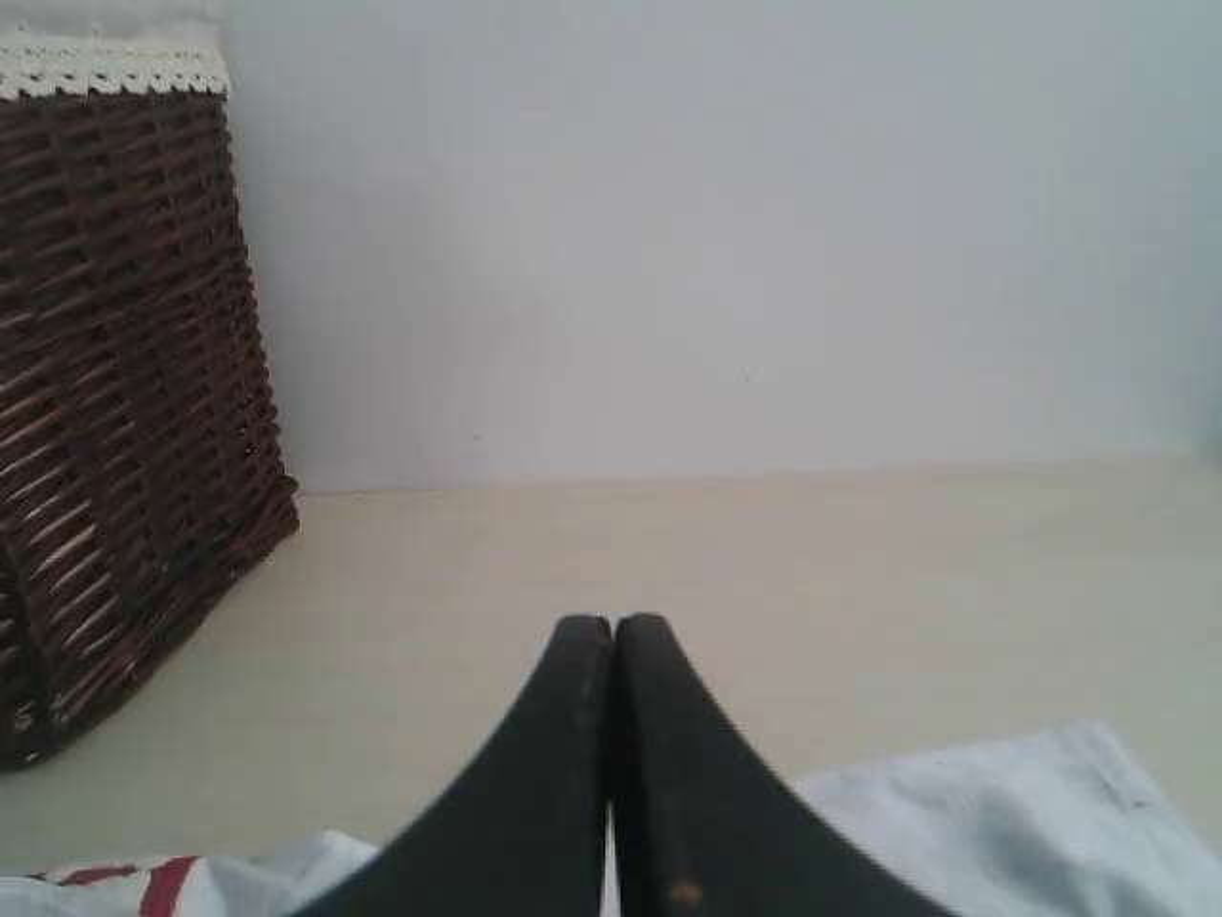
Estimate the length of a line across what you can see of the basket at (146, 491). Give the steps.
True size ≈ 32.3 cm
Opposite edges: (147, 94), (147, 677)
Size in the image = 677 - 94 = 583 px
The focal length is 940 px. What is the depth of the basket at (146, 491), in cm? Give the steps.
Distance = focal length * true size / size in the image = 940 * 32.3 / 583 = 52.1 cm
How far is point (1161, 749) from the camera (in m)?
0.432
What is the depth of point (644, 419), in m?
0.720
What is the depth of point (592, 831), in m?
0.073
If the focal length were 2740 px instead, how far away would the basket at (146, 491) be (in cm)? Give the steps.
Distance = focal length * true size / size in the image = 2740 * 32.3 / 583 = 151.8 cm
